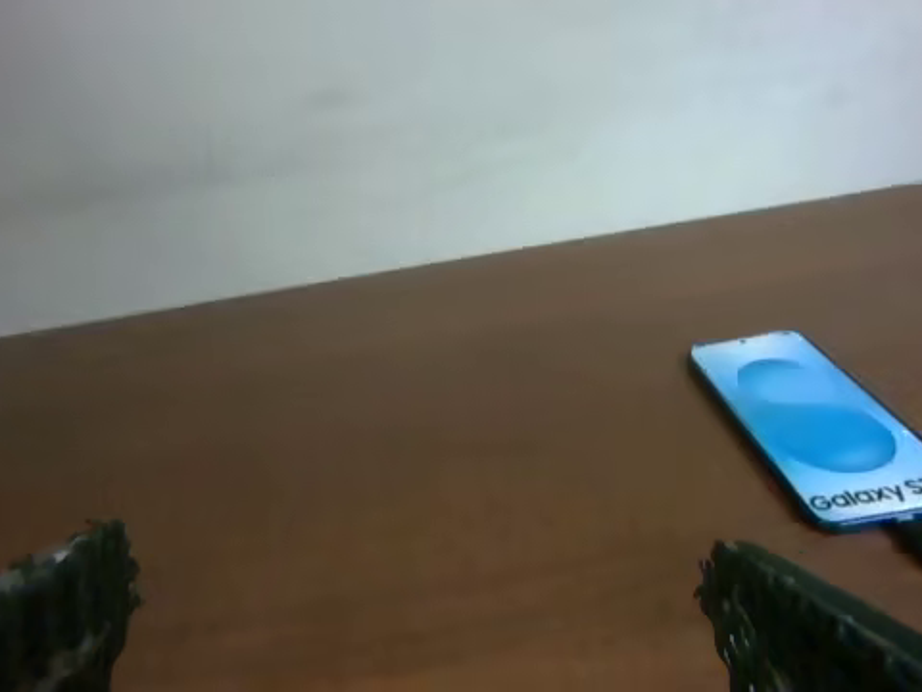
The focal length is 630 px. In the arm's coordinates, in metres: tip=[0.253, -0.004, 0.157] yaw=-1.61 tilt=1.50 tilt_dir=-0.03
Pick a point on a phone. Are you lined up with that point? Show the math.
Phone: pixel (867, 477)
Where the gripper would land if lowered vertically: below the picture
Offset right in the picture ≈ 0.186 m
Offset up in the picture ≈ 0.163 m
Picture right, in the arm's axes = (cos(yaw), sin(yaw)) = (cos(-1.61), sin(-1.61)) = (-0.039, -0.999)
Picture up, in the arm's axes = (-sin(yaw), cos(yaw)) = (0.999, -0.039)
Move = offset right · picture right + offset up · picture up = 0.186 · (-0.039, -0.999) + 0.163 · (0.999, -0.039) = (0.156, -0.192) m
Target = tip + move = (0.253, -0.004) + (0.156, -0.192) = (0.409, -0.196) m
Distance to move = √(0.156² + (-0.192)²) = 0.247 m
Lined up (within 0.02 m)? 0.247 ≥ 0.02, so no
